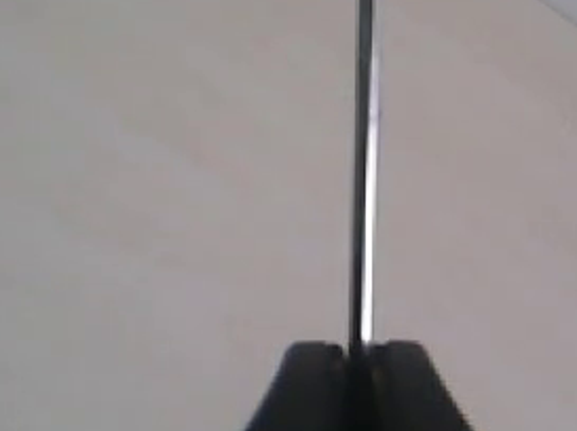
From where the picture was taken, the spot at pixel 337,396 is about 10.3 cm away.
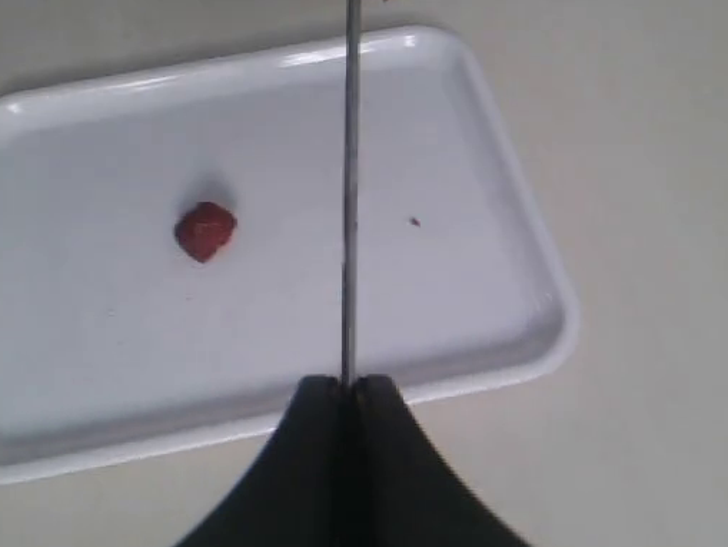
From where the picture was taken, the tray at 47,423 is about 28.5 cm away.
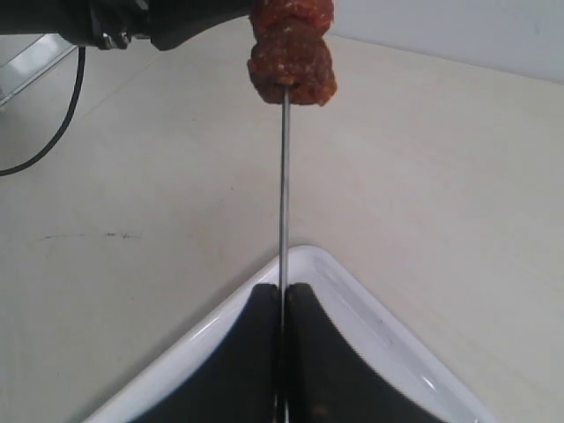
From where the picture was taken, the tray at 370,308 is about 27.8 cm away.
